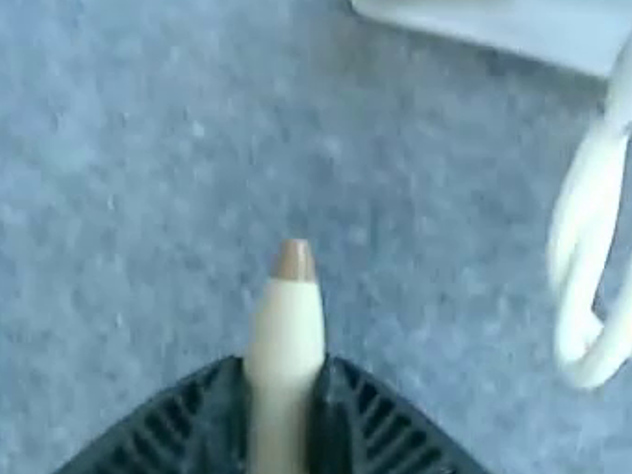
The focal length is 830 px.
Q1. How much distance separates the camera from the pencil at (288,326)? (Unit: m) Digits only.
A1. 0.130

Q2. Is point (121,145) set back farther from the camera than point (56,443)? Yes or no?
A2. yes

Q3. How far does the camera sit from point (238,43)? (Unit: m) Digits only.
A3. 0.285

Q4. is point (538,280) more distant from the lens than point (377,463)
Yes or no?
A4. yes

